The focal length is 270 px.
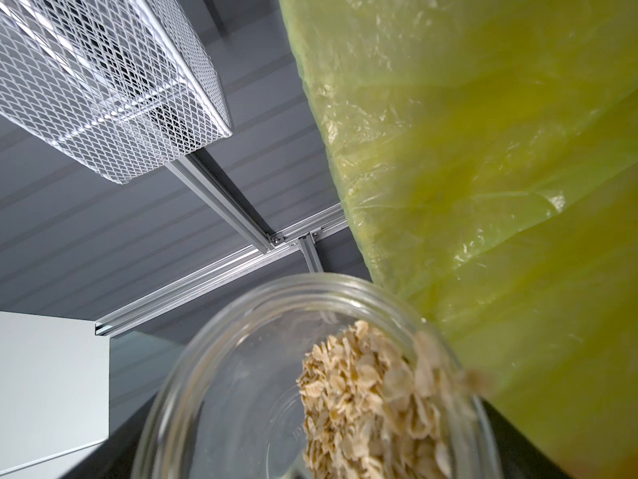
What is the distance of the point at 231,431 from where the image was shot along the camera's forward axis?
67 millimetres

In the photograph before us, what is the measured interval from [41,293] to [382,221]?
668mm

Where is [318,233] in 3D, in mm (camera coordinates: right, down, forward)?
(-1, -14, 647)

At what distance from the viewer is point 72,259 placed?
0.462m

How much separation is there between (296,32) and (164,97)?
11.9 cm

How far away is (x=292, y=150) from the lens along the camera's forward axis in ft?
1.441

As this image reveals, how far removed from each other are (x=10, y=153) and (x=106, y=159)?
20.4 cm

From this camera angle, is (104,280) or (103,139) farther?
(104,280)

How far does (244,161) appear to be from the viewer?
42.2cm

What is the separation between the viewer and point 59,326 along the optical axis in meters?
0.597

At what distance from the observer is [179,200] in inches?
17.32

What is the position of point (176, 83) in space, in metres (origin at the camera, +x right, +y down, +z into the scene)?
(-0.093, -0.095, 0.173)

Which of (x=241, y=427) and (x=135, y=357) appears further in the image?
(x=135, y=357)

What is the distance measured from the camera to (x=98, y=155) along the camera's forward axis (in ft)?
0.648

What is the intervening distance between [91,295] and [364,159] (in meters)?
0.683

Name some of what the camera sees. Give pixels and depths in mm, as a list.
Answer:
- oatmeal (355, 414): 68 mm

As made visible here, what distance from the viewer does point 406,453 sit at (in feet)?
0.201

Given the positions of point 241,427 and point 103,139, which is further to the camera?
point 103,139
